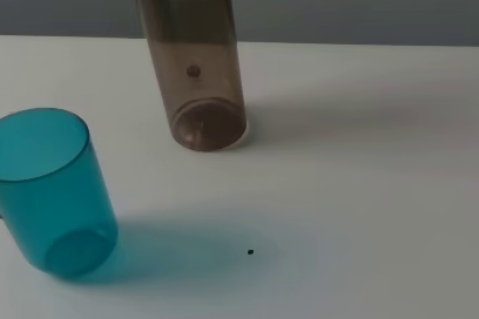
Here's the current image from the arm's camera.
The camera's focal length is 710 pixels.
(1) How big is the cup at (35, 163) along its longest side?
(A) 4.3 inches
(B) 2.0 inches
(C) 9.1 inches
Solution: (A)
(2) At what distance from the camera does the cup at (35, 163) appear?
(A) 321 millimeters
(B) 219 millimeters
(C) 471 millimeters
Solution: (C)
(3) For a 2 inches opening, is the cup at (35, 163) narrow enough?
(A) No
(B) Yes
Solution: (A)
